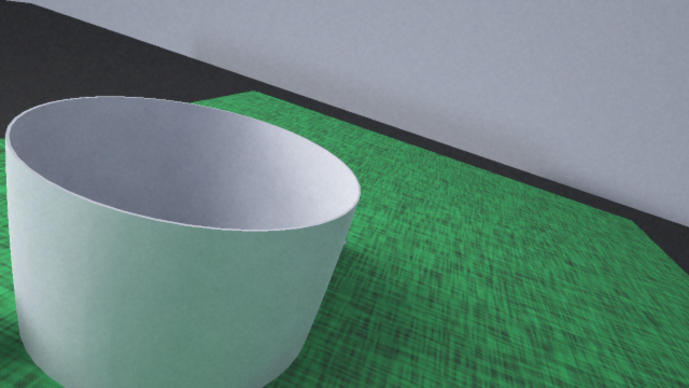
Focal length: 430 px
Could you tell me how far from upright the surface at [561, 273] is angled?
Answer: 90°
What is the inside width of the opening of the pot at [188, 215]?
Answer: 20.6 centimeters
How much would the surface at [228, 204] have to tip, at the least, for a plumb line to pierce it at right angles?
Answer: 86°
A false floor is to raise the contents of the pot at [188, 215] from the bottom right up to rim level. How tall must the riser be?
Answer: 12.0 centimeters
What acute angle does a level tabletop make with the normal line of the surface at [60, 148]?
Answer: 2°
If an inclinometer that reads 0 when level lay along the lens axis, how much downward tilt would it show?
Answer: 21°
